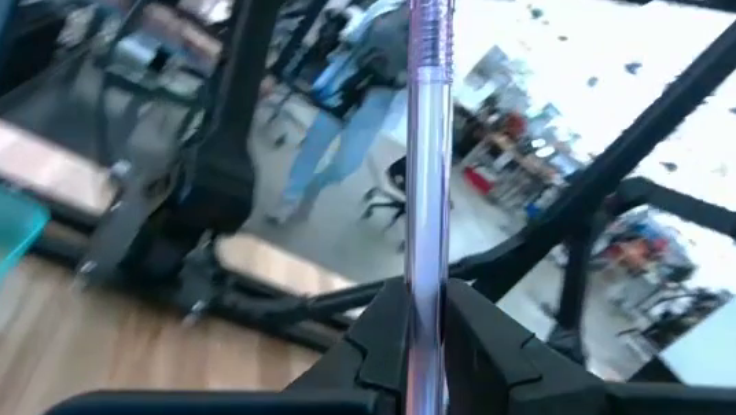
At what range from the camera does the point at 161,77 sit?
8.158 ft

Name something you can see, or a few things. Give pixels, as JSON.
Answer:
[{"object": "clear pen", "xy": [427, 139]}]

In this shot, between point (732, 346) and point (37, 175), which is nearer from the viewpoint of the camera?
point (37, 175)

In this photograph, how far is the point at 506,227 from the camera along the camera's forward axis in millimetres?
4842

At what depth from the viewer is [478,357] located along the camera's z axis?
0.244 ft

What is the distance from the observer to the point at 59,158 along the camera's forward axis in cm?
53.2

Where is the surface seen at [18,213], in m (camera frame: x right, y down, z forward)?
(-0.290, 0.006, 0.379)

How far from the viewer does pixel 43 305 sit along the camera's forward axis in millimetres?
383

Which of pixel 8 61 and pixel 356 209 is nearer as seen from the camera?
pixel 8 61

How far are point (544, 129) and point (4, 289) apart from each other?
14.734ft

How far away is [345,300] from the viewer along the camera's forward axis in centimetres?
51.3

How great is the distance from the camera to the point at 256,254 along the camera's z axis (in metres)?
0.627

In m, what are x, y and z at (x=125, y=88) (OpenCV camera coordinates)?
(-1.226, -0.600, 2.325)

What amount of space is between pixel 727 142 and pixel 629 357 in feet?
6.010

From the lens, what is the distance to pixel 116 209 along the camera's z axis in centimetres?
48.9

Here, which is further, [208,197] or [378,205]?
[378,205]

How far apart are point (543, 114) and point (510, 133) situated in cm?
35.3

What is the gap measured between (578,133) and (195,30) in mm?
3846
